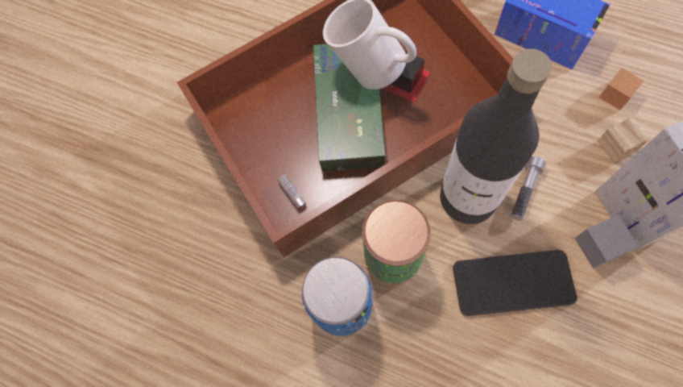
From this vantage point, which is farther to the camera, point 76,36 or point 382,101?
point 76,36

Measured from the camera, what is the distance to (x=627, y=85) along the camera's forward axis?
69.7 centimetres

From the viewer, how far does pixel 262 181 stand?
2.347ft

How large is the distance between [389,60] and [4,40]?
61.9cm

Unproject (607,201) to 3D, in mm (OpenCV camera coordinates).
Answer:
(335, 11, 663)

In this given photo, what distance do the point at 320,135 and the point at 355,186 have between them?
0.104m

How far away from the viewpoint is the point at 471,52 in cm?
74.2

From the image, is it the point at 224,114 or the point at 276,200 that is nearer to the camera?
the point at 276,200

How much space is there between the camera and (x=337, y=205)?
2.056 ft

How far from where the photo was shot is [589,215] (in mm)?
674

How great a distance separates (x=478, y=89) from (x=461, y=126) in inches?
9.73

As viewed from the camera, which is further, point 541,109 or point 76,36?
point 76,36

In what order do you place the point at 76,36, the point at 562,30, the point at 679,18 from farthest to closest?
the point at 76,36 > the point at 679,18 > the point at 562,30

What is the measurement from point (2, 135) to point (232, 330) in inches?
17.94

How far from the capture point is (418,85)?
75.0 centimetres

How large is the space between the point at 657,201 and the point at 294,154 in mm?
440

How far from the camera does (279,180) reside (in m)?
0.701

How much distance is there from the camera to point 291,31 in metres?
0.725

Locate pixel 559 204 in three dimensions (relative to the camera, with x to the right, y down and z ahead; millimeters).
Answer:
(282, 14, 681)

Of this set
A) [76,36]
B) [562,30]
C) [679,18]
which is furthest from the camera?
[76,36]

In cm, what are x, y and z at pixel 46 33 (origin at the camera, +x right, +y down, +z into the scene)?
(-46.4, -25.1, 82.9)

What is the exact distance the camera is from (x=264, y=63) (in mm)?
750

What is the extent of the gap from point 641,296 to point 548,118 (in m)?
0.255
